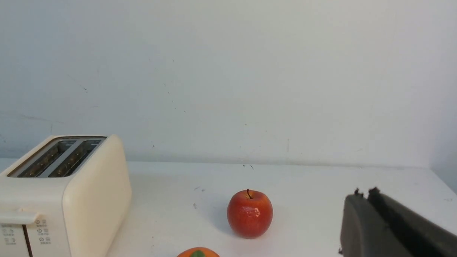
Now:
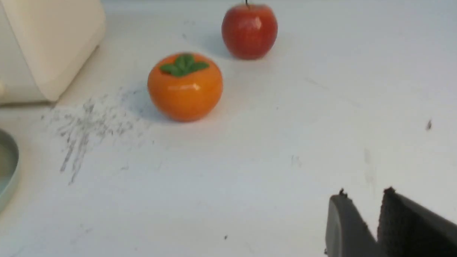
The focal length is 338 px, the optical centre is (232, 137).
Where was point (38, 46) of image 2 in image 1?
[84, 245]
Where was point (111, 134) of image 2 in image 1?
out of view
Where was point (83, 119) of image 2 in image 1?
out of view
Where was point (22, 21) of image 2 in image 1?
[77, 230]
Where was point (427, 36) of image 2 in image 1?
hidden
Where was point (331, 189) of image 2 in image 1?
out of view
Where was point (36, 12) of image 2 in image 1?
[86, 220]
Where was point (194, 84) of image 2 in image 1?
out of view
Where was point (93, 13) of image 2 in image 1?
[124, 195]
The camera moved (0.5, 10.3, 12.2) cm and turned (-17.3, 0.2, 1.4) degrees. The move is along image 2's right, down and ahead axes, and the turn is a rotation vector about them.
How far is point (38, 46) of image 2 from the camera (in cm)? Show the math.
Same point in image 1: (84, 245)
Lens distortion: small
Without the rotation = (84, 245) rotated by (17.3, -0.2, -1.4) degrees = (91, 143)
Parallax in y = 143 - 46 = 97 px
Pixels from centre = 143 - 137 = 6 px
Depth = (focal length * move down - pixels from centre * move ahead) / parallax = (338 * 10.3 - 6 * 12.2) / 97 = (3481.4 - 73.2) / 97 = 3408.2 / 97 = 35.1 cm
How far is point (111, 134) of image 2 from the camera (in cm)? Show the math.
Same point in image 1: out of view, so can't triangulate
Estimated depth ≈ 36.7 cm
